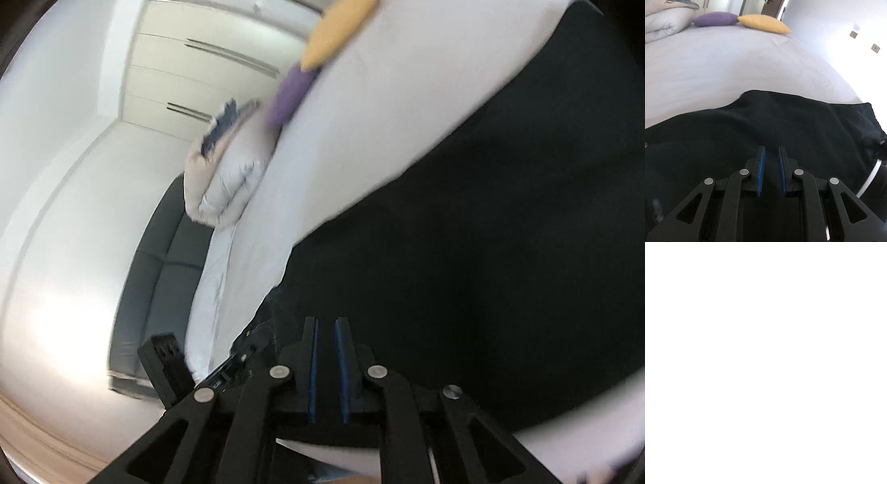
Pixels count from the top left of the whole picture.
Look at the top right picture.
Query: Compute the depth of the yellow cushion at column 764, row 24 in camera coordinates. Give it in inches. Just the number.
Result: 27.7
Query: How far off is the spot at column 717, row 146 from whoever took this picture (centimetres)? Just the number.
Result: 13.0
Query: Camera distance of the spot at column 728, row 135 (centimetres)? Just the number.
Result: 14.3
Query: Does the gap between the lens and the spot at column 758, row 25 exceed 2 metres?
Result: no
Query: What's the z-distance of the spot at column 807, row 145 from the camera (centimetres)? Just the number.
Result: 17.1
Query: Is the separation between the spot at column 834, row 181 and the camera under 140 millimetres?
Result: yes
